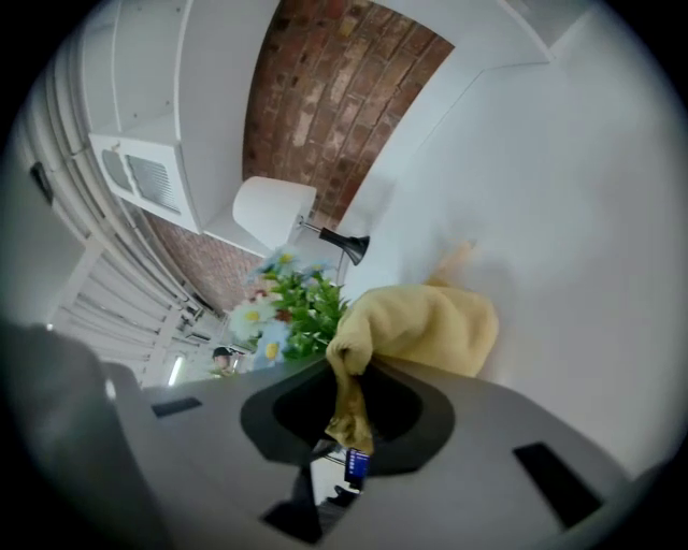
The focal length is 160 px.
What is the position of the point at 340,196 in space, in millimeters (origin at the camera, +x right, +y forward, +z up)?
(-33, 602, 306)

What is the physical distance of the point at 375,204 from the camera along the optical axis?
1.695 ft

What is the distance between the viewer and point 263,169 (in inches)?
21.19

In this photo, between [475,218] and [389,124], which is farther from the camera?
[389,124]

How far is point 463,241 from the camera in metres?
0.154

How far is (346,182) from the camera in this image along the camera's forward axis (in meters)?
0.552

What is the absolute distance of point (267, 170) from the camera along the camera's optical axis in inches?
21.31

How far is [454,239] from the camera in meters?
0.169

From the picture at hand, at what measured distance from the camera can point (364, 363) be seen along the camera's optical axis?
87 millimetres

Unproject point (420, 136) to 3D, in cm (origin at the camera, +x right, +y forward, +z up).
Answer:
(18.8, 32.8, 35.6)

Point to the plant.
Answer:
(305,305)

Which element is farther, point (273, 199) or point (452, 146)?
point (273, 199)

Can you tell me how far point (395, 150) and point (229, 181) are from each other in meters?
0.547

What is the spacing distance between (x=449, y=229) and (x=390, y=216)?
0.218 metres

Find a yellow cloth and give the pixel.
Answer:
[420,321]

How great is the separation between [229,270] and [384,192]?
1.478 metres

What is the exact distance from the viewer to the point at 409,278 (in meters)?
0.227

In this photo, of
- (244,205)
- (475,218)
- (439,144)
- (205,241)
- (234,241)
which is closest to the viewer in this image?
(475,218)

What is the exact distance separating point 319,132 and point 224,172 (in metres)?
0.334
